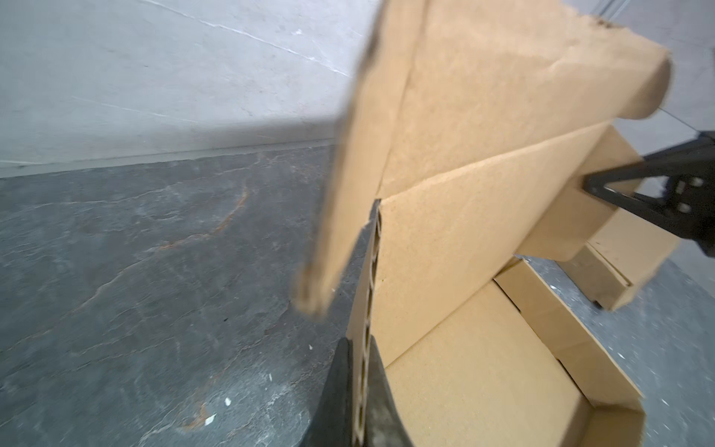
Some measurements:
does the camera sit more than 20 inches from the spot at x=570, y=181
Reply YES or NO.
NO
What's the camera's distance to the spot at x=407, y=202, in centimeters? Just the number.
9
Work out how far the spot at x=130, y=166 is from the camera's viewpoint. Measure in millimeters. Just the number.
292
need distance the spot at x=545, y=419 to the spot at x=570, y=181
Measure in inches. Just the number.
9
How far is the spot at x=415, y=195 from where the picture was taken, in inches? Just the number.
3
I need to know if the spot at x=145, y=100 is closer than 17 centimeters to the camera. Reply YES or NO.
NO
